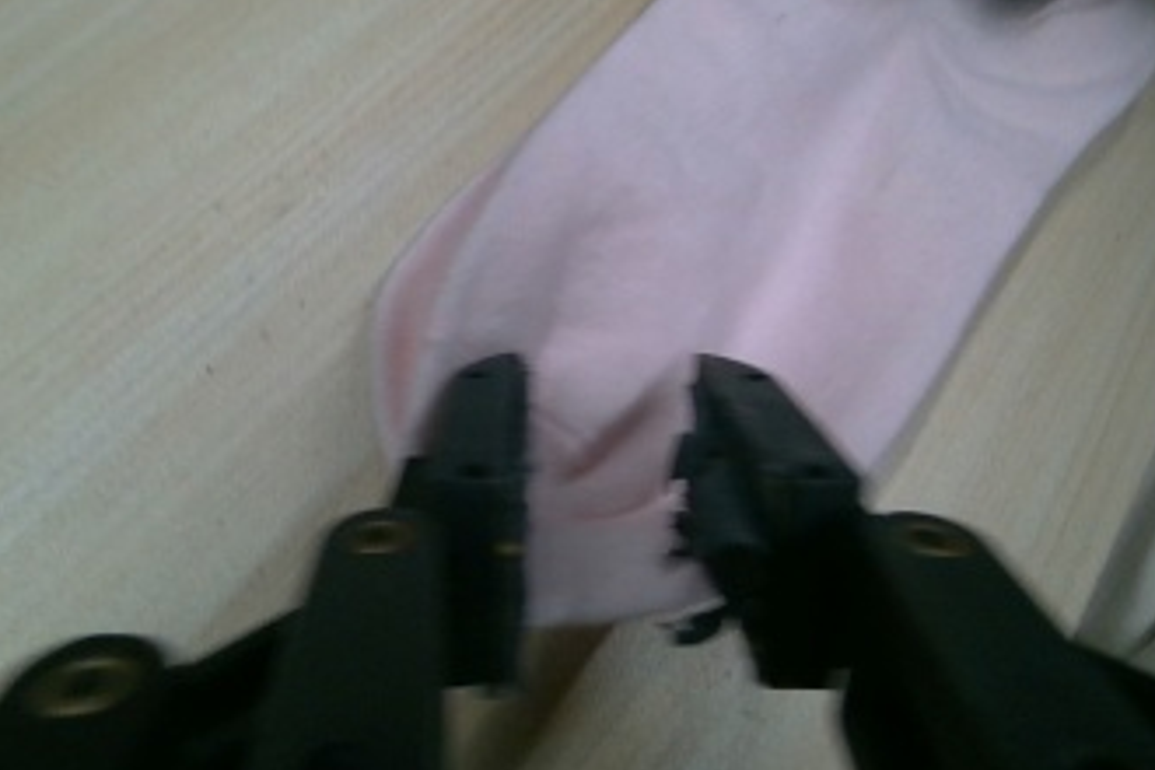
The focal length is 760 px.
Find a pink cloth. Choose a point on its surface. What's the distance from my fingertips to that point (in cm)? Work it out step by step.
Where the fingertips would meet: at (607, 432), depth ~ 11.4 cm
Pink cloth: at (761, 204), depth ~ 12.6 cm
Ahead = object depth - fingertip depth = 12.6 - 11.4 = 1.2 cm
Right of the fingertips ~ 2.7 cm
Down from the fingertips ~ -3.7 cm
Straight-line distance = sqrt(ahead**2 + right**2 + down**2) = sqrt(1.2**2 + 2.7**2 + (-3.7)**2) = 4.7 cm
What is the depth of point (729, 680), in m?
0.114
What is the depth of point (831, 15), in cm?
14.6
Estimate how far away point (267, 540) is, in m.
0.110
